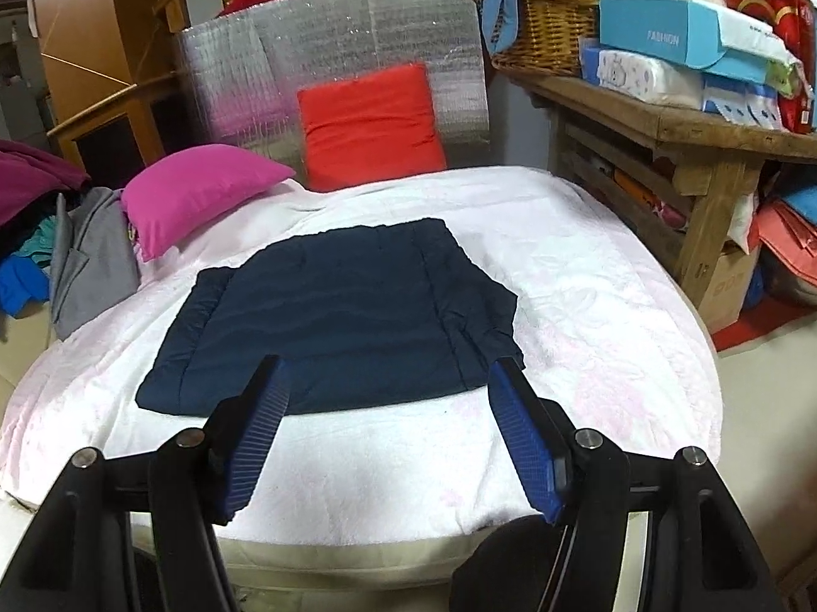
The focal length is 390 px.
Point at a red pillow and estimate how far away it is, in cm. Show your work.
Position in the image: (369, 129)
Endpoints: (306, 139), (433, 115)
Span in pixels = sqrt((433 - 306)**2 + (139 - 115)**2) = 129 px
Real span ~ 38.9 cm
Depth = focal length * real span / span in pixels = 390 * 38.9 / 129 = 117.6 cm
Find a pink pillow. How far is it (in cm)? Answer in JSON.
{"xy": [187, 189], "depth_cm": 76.3}
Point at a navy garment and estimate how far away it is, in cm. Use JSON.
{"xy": [376, 316], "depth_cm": 46.5}
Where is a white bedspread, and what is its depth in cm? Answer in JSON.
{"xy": [610, 339], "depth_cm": 44.4}
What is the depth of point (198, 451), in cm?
7.0
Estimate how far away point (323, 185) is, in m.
1.06
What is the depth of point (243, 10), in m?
0.97
